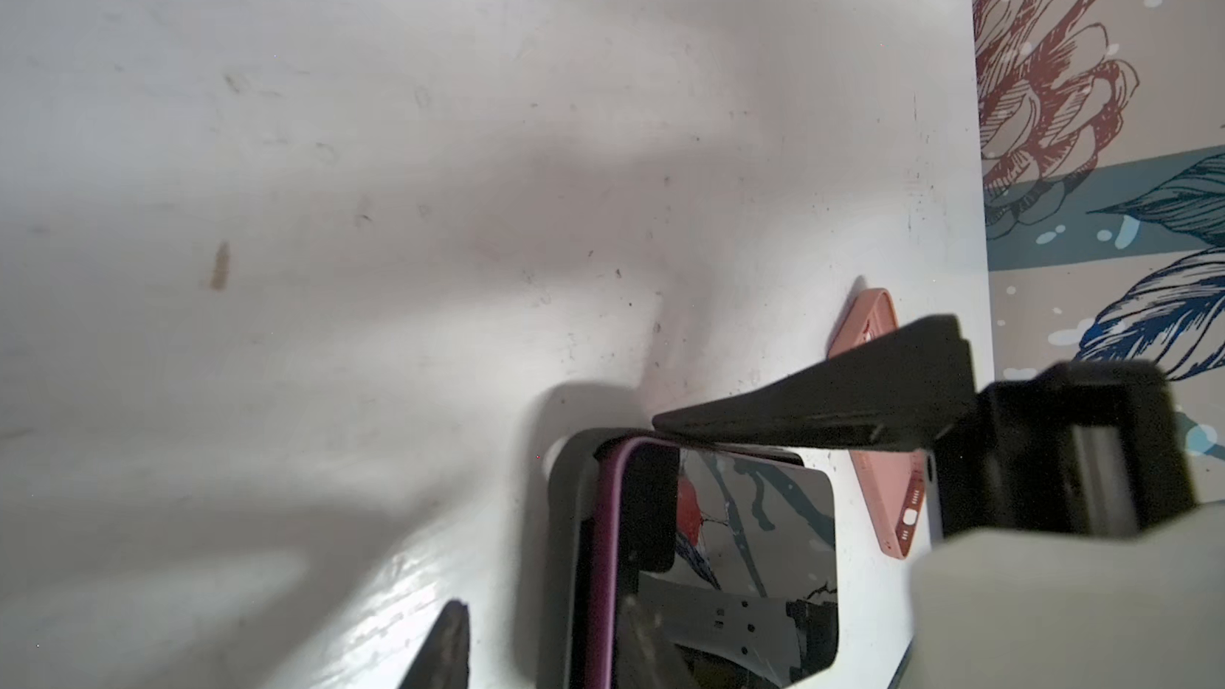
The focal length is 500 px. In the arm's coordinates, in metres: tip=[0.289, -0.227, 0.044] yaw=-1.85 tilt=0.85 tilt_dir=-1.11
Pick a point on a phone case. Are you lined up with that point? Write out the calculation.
Phone case: pixel (902, 502)
Spot straight below the gripper: (451, 575)
Gap right in the picture ≈ 0.334 m
Gap up in the picture ≈ -0.035 m (as if seen from straight overhead; perspective puts the point's pixel above the landing spot)
Picture right, in the arm's axes = (cos(yaw), sin(yaw)) = (cos(-1.85), sin(-1.85)) = (-0.276, -0.961)
Picture up, in the arm's axes = (-sin(yaw), cos(yaw)) = (0.961, -0.276)
Move = gap right × picture right + gap up × picture up = 0.334 × (-0.276, -0.961) + (-0.035) × (0.961, -0.276) = (-0.126, -0.311) m
New position = tip + move = (0.289, -0.227) + (-0.126, -0.311) = (0.163, -0.538) m
Length of the move = √((-0.126)² + (-0.311)²) = 0.336 m
Lined up (within 0.02 m)? 0.336 ≥ 0.02, so no
